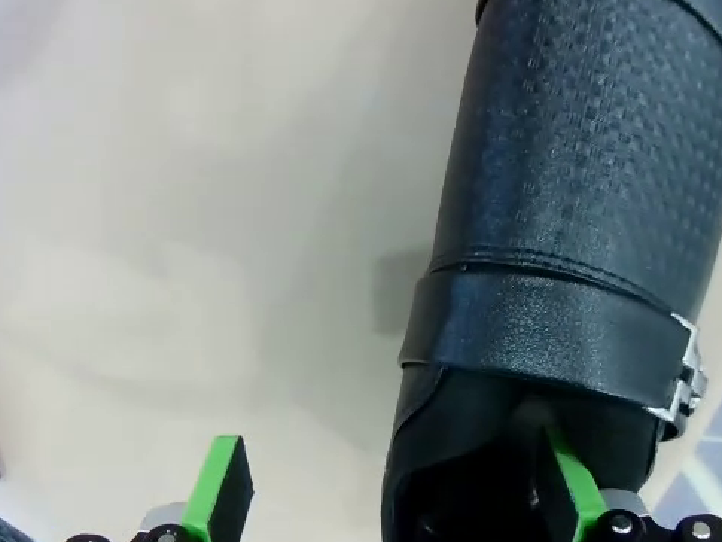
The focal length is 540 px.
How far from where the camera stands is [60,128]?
0.216 metres

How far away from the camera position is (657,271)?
102 mm

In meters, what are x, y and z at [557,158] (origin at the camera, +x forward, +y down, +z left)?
(0.107, -0.024, -0.041)

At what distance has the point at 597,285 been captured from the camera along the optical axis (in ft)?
0.331

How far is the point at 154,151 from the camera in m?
0.207

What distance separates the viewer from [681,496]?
1238 mm

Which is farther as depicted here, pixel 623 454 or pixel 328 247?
pixel 328 247

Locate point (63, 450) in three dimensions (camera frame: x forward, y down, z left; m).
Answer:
(0.334, 0.127, 0.217)

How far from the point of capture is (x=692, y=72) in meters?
0.103

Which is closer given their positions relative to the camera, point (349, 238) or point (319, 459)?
point (349, 238)

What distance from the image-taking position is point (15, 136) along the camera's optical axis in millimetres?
225

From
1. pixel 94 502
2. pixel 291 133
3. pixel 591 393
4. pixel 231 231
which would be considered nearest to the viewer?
pixel 591 393

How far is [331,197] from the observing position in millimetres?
195

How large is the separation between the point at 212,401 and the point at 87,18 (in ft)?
0.621

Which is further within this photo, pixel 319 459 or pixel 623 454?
pixel 319 459

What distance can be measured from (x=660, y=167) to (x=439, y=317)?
5.9 cm

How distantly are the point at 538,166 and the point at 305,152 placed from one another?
102 mm

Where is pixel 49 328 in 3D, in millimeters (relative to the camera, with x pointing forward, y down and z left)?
(277, 32, 181)

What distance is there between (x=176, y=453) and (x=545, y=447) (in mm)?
243

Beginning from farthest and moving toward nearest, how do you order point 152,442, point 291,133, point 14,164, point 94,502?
point 94,502 → point 152,442 → point 14,164 → point 291,133

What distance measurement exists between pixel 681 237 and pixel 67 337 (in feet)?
0.970

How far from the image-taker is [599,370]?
0.322ft
